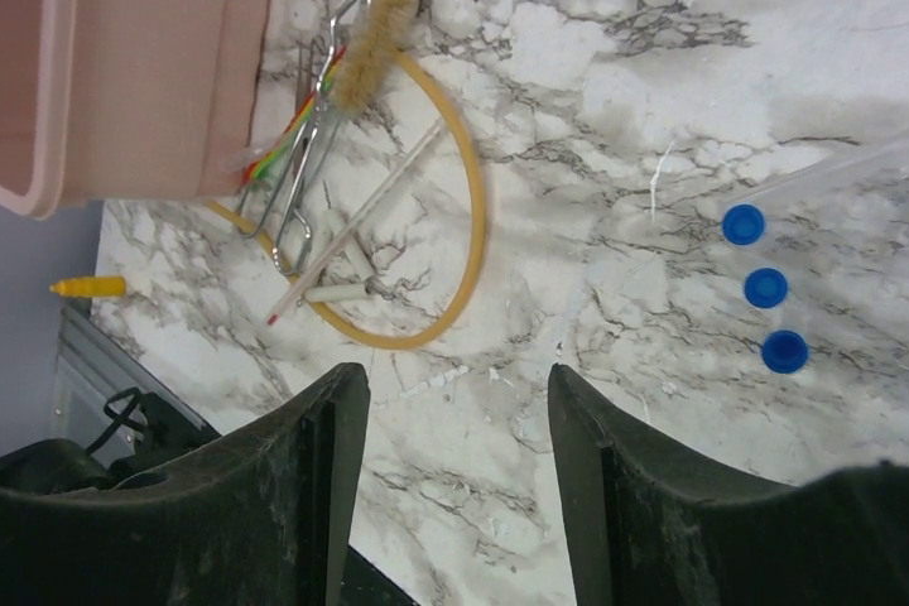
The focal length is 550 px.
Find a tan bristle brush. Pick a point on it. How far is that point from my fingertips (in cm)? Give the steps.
Where the fingertips would meet: at (455, 376), depth ≈ 14.9 cm
Tan bristle brush: at (380, 34), depth ≈ 32.5 cm
Forward = object depth - fingertip depth = 32.5 - 14.9 = 17.6 cm
Right of the fingertips ≈ -5.1 cm
Down from the fingertips ≈ -18.1 cm
Distance = √(forward² + right² + down²) = √(17.6² + (-5.1)² + (-18.1)²) = 25.8 cm
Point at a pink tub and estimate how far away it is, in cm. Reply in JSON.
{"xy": [99, 89], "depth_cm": 32.6}
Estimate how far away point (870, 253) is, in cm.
22.4
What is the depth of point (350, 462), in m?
0.13
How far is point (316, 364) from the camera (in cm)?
40.6
